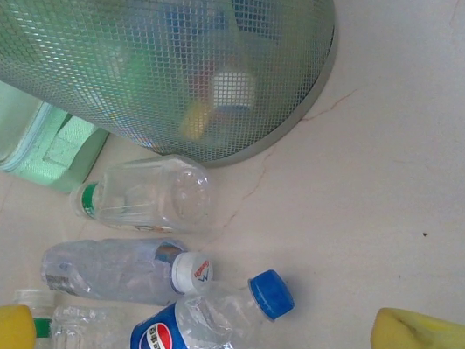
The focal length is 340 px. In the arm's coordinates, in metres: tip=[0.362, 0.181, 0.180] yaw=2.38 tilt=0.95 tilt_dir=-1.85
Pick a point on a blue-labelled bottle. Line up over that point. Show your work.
Blue-labelled bottle: pixel (191, 345)
Where the gripper would land: (339, 324)
Offset right in the picture ≈ -0.082 m
Offset up in the picture ≈ -0.014 m
Picture right, in the arm's axes = (cos(yaw), sin(yaw)) = (cos(2.38), sin(2.38)) = (-0.724, 0.690)
Picture up, in the arm's axes = (-sin(yaw), cos(yaw)) = (-0.690, -0.724)
Move = offset right · picture right + offset up · picture up = -0.082 · (-0.724, 0.690) + (-0.014) · (-0.690, -0.724) = (0.069, -0.046) m
Target = tip + move = (0.362, 0.181) + (0.069, -0.046) = (0.431, 0.135) m
Distance to move = √(0.069² + (-0.046)²) = 0.083 m
Lined up before moving (within 0.02 m)? 0.083 ≥ 0.02, so no
